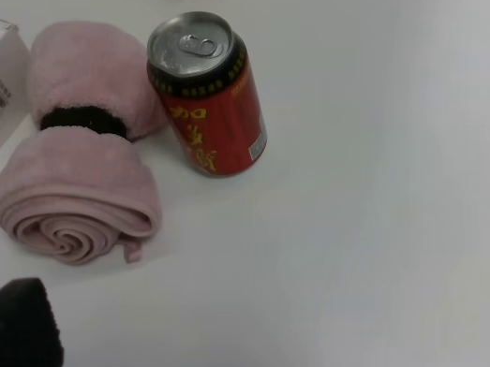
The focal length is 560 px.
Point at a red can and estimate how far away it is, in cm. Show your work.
Position in the image: (199, 64)
Opposite edges: (167, 114), (251, 74)
Apparent size = √((251 − 167)² + (114 − 74)²) = 93 px
Real size ≈ 5.5 cm
Distance from the camera = focal length × real size ÷ apparent size = 560 × 5.5 ÷ 93 = 33.1 cm
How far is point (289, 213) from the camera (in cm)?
38.1
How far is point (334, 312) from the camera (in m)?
0.34
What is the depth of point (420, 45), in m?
0.47
